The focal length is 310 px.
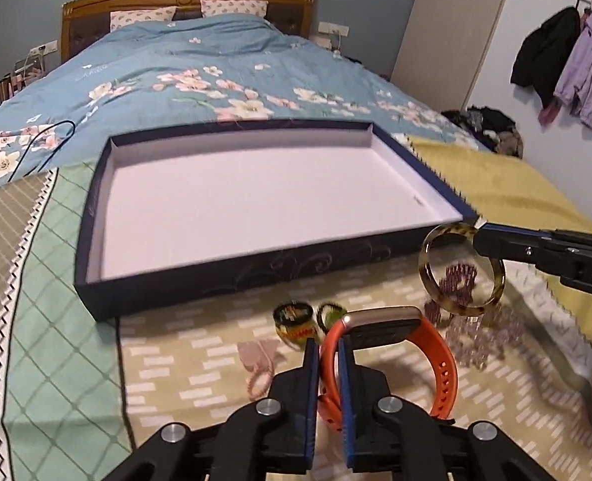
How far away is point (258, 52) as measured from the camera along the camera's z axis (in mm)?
1296

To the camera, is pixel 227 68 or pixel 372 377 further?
pixel 227 68

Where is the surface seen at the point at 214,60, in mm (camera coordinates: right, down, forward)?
(-297, -631, 921)

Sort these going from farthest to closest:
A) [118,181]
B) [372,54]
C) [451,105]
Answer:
[372,54]
[451,105]
[118,181]

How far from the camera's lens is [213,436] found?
0.065 m

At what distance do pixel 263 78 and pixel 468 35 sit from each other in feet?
5.570

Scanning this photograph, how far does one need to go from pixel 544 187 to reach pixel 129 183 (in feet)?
2.035

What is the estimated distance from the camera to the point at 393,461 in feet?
0.179

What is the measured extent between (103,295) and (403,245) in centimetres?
19.6

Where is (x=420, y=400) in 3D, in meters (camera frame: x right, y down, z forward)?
(0.066, 0.086, 0.141)

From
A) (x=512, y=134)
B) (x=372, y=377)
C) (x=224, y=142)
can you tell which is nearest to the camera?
(x=372, y=377)

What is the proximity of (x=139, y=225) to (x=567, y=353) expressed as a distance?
1.176 ft

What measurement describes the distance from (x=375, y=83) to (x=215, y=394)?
1.246 meters

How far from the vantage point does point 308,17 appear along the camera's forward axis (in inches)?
71.78

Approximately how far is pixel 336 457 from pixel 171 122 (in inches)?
20.24

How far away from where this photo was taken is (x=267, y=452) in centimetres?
5.9

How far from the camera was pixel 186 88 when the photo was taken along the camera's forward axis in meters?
0.582

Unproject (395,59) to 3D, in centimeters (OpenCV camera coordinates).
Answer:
(83.1, -164.5, 230.9)

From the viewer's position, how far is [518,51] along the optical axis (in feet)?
4.038

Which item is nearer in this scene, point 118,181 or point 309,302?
point 309,302

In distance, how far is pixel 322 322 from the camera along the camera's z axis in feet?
0.540

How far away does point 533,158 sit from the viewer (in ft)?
4.369

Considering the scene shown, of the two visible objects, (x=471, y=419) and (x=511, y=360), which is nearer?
(x=471, y=419)
